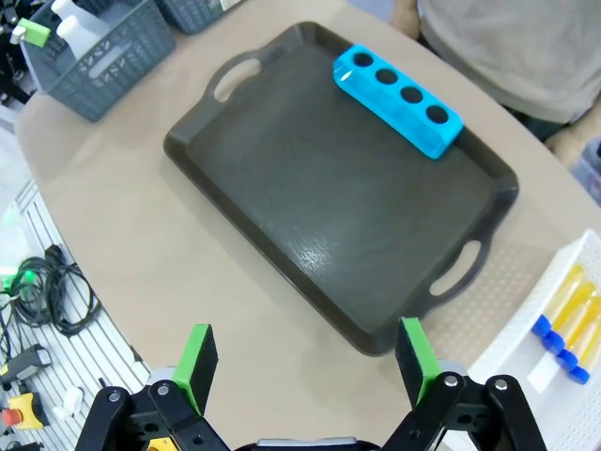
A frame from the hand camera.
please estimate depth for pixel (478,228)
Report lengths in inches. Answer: About 14.7 inches from the camera.
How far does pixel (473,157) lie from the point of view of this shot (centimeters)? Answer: The depth is 39.0 centimeters.
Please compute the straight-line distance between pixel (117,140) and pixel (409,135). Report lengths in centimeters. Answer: Somewhere around 42.9 centimeters.
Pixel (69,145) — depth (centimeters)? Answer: About 48.5 centimeters.
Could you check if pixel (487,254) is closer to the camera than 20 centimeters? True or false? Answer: false
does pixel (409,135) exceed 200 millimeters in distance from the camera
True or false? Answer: true
